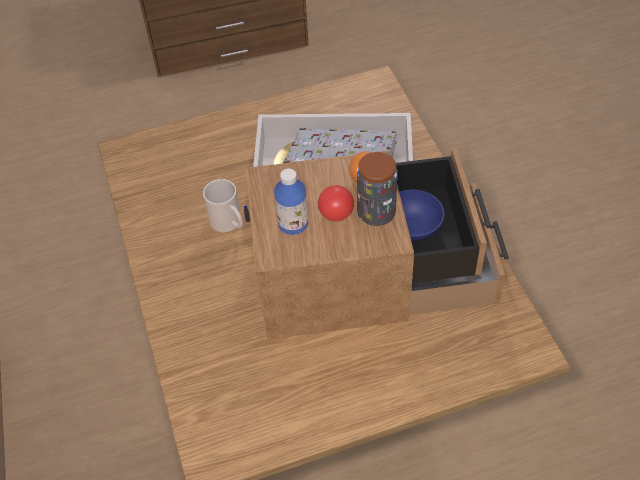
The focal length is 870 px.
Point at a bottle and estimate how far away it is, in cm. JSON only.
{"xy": [291, 203], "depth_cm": 164.7}
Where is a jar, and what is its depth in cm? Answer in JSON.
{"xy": [376, 188], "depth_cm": 163.1}
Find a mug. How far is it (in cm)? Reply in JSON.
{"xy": [222, 212], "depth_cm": 199.1}
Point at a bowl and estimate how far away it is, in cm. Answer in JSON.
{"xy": [421, 213], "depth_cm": 188.3}
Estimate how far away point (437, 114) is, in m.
3.35
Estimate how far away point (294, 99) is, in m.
2.32
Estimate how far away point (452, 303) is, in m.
1.86
